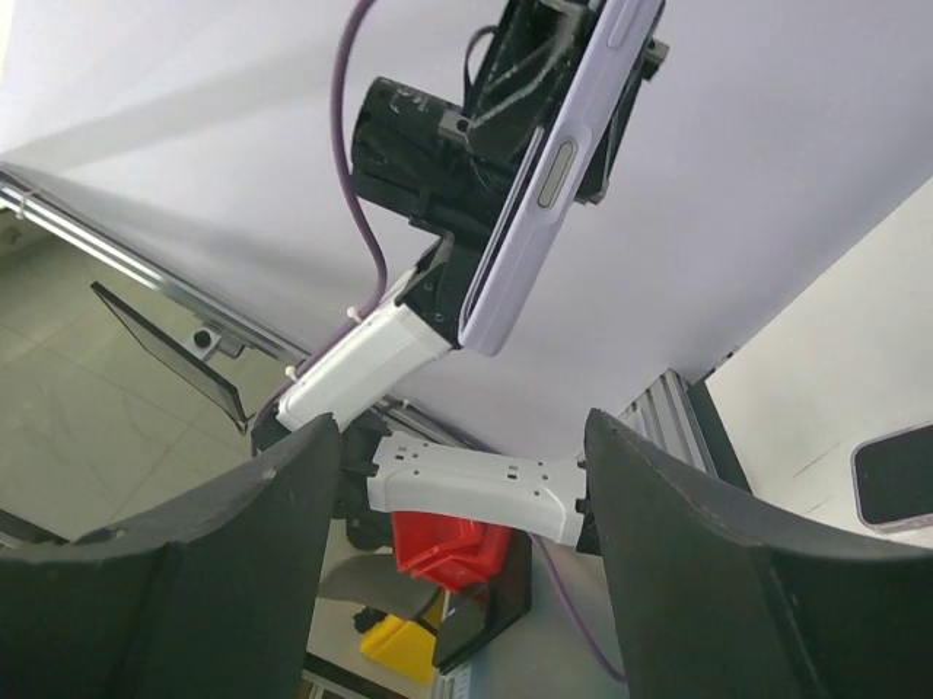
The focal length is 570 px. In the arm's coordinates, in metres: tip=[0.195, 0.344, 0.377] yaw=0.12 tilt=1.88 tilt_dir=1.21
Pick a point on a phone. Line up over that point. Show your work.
Phone: pixel (892, 466)
Spot straight below the gripper: right of the image
Error right in the image ~ 0.058 m, after correcting for the viewing angle (in raw pixels, the point is left of the landing spot)
Error up in the image ~ 0.240 m
Image right, in the arm's axes = (cos(yaw), sin(yaw)) = (cos(0.12), sin(0.12)) = (0.993, 0.120)
Image up, in the arm's axes = (-sin(yaw), cos(yaw)) = (-0.120, 0.993)
Move = error right * image right + error up * image up = 0.058 * (0.993, 0.120) + 0.240 * (-0.120, 0.993) = (0.029, 0.245) m
Goal = tip + move = (0.195, 0.344) + (0.029, 0.245) = (0.224, 0.589) m
Length of the move = sqrt(0.029**2 + 0.245**2) = 0.247 m
Lined up before moving (within 0.02 m)? 0.247 >= 0.02, so no
